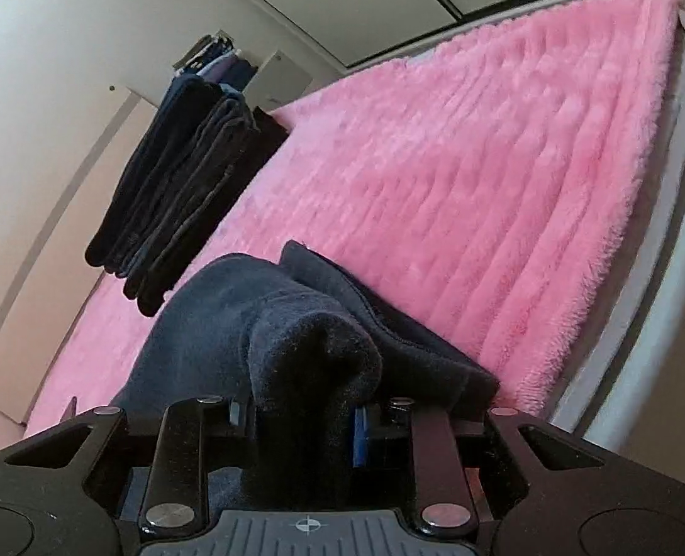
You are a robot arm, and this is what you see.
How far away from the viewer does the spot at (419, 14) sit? 1503 millimetres.
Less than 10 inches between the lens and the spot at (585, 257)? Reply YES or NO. YES.
